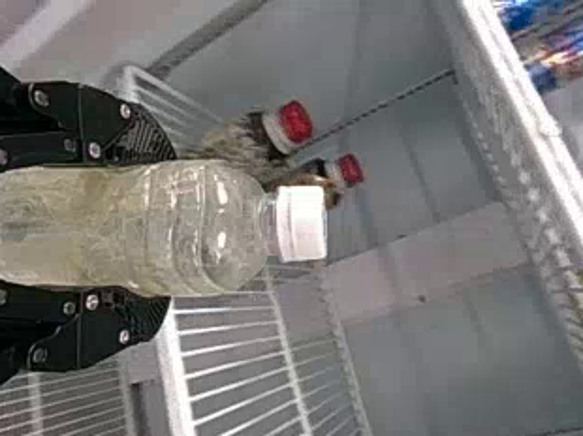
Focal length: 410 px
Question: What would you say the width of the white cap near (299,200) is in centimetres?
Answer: 1.8 centimetres

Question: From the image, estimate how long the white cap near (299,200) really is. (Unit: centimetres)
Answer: 2.9 centimetres

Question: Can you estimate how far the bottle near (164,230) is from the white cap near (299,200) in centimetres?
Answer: 5.1 centimetres

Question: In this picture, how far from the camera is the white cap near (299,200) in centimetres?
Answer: 15.8 centimetres

